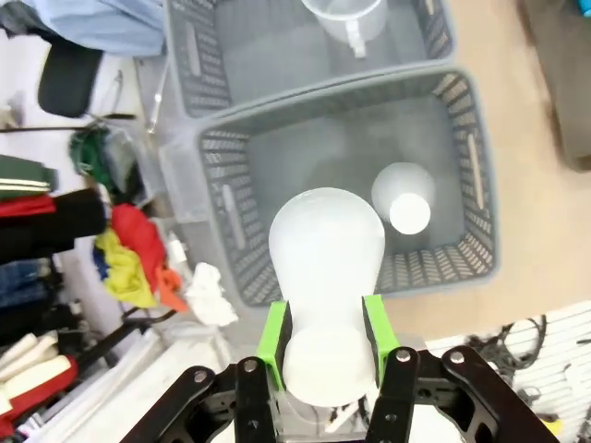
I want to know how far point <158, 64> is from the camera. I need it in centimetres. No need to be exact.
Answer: 142 centimetres
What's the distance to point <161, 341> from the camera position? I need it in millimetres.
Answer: 1760 millimetres
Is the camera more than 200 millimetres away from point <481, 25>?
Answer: Yes
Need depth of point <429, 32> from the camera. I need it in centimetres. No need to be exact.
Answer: 34 centimetres
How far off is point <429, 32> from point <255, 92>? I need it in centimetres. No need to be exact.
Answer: 25 centimetres
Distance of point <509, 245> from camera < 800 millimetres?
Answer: Yes
